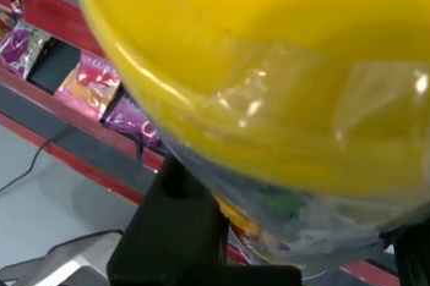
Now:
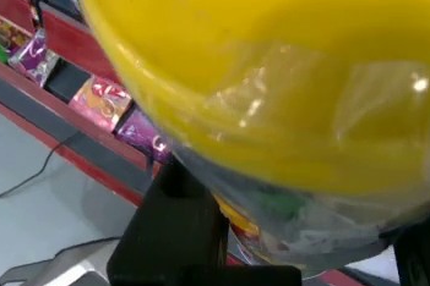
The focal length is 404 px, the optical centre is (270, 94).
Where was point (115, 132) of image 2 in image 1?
[103, 121]
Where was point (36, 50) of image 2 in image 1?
[17, 43]
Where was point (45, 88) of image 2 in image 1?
[29, 80]
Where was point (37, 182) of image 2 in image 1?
[25, 182]
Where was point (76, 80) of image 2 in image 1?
[60, 70]
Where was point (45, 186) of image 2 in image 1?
[34, 185]
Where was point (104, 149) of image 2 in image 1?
[95, 142]
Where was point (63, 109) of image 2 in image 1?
[49, 101]
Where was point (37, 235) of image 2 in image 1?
[28, 235]
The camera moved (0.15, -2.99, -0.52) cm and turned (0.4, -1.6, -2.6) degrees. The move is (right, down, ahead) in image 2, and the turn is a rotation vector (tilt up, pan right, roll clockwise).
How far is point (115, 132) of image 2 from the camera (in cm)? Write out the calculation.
Same point in image 1: (103, 121)
Lens distortion: small
Corrected for the turn = (103, 121) rotated by (-0.4, 1.6, 2.6) degrees = (115, 116)
Shift in y = 116 - 132 = -16 px
Pixels from centre = 116 - 94 = 22 px
Depth = (focal length * move down - pixels from centre * move ahead) / shift = (404 * (-2.99) - 22 * (-0.52)) / (-16) = (-1207.96 - (-11.44)) / (-16) = -1196.52 / (-16) = 74.8 cm
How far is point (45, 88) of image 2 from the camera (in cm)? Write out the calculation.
Same point in image 1: (29, 80)
Lens distortion: small
Corrected for the turn = (29, 80) rotated by (-0.4, 1.6, 2.6) degrees = (45, 73)
Shift in y = 73 - 88 = -15 px
Pixels from centre = 73 - 94 = -21 px
Depth = (focal length * move down - pixels from centre * move ahead) / shift = (404 * (-2.99) - (-21) * (-0.52)) / (-15) = (-1207.96 - 10.92) / (-15) = -1218.88 / (-15) = 81.3 cm
